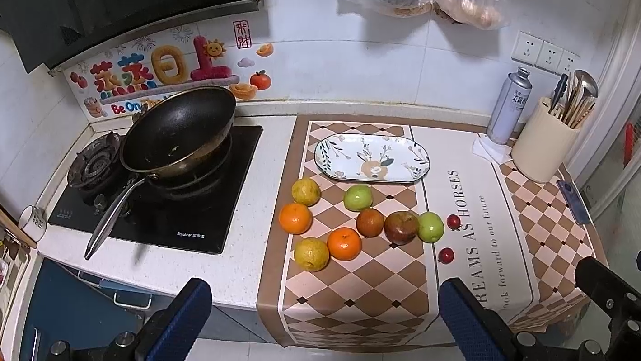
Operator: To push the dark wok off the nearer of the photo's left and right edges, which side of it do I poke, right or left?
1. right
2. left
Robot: 1
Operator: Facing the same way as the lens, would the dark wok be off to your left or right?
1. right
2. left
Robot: 2
